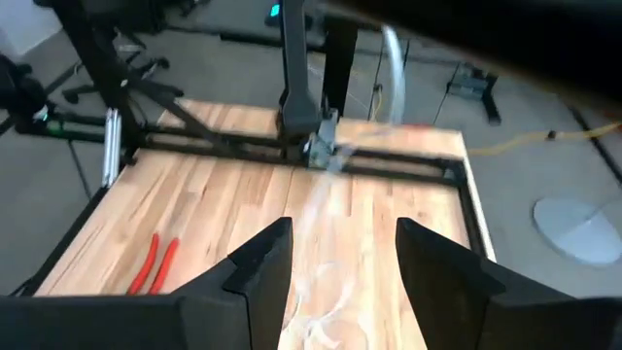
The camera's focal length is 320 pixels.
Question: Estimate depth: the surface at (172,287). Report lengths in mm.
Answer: 515 mm

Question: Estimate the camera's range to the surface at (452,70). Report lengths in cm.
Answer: 263.4 cm

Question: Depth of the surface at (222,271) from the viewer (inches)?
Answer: 2.7 in

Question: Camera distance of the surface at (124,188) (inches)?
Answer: 25.2 in

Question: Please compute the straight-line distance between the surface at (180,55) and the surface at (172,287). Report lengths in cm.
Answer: 235.5 cm

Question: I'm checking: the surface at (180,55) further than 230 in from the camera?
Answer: nope

